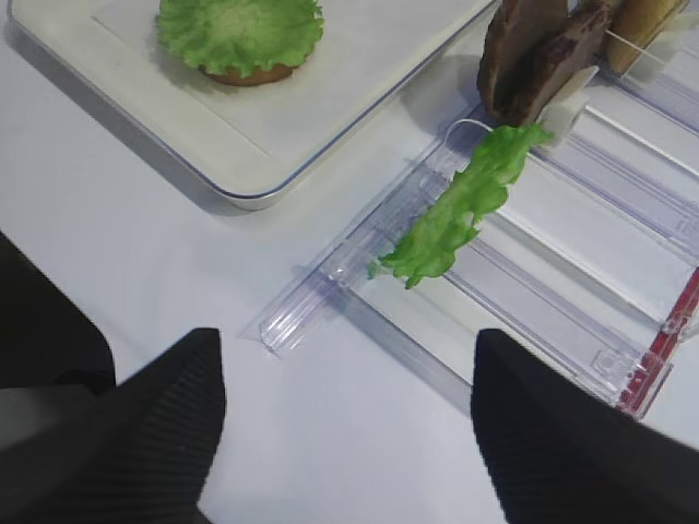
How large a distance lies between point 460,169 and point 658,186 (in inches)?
5.21

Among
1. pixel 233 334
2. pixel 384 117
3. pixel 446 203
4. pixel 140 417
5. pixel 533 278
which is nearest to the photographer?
pixel 140 417

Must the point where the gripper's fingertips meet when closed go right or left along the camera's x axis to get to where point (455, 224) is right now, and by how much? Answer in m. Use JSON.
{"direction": "right", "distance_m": 0.045}

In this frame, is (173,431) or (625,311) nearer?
(173,431)

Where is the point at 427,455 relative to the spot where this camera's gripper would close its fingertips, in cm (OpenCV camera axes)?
(3.8, 8.1, 14.7)

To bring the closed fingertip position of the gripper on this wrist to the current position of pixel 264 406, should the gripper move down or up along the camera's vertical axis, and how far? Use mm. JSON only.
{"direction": "down", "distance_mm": 58}

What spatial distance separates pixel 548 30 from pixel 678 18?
93 mm

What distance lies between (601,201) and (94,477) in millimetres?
350

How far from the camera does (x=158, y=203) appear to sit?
13.00 inches

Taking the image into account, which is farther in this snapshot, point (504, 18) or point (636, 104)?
point (636, 104)

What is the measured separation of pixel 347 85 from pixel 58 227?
0.210m

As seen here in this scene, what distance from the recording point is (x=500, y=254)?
327 millimetres

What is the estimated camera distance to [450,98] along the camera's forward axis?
387mm

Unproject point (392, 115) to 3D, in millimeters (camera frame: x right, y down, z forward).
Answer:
(28, -92, 377)

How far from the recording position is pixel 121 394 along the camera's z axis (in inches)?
3.42

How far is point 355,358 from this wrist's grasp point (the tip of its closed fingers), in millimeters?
173

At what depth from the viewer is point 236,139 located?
0.355 meters

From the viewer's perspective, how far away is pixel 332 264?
0.317 metres

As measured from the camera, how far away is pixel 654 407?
28.8cm

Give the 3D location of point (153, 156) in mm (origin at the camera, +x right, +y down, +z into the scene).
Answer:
(-129, -57, 346)

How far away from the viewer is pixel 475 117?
1.239 ft

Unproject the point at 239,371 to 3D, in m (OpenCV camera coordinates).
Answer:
(-0.060, 0.067, 0.284)

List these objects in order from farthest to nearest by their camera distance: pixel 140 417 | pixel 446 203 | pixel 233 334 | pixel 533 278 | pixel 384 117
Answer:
1. pixel 384 117
2. pixel 533 278
3. pixel 233 334
4. pixel 446 203
5. pixel 140 417

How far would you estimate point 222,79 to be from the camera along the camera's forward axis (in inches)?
14.57

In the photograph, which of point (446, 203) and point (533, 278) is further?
point (533, 278)

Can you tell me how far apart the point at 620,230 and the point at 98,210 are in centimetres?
32.4

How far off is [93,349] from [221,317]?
0.221 ft
